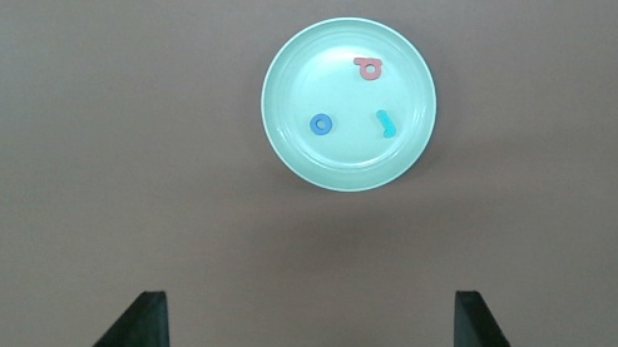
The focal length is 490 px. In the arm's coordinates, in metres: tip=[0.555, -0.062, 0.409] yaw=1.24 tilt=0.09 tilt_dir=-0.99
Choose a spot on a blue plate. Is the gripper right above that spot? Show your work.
Blue plate: at (349, 100)
Spot straight below the gripper: (353, 116)
Offset right in the picture ≈ -0.004 m
Offset up in the picture ≈ 0.019 m
Picture right, in the arm's axes = (cos(yaw), sin(yaw)) = (cos(1.24), sin(1.24)) = (0.325, 0.946)
Picture up, in the arm's axes = (-sin(yaw), cos(yaw)) = (-0.946, 0.325)
Move = offset right × picture right + offset up × picture up = -0.004 × (0.325, 0.946) + 0.019 × (-0.946, 0.325) = (-0.019, 0.002) m
Goal = tip + move = (0.555, -0.062) + (-0.019, 0.002) = (0.536, -0.060) m
Distance to move = √((-0.019)² + 0.002²) = 0.019 m
Lined up (within 0.02 m)? 0.019 < 0.02, so yes
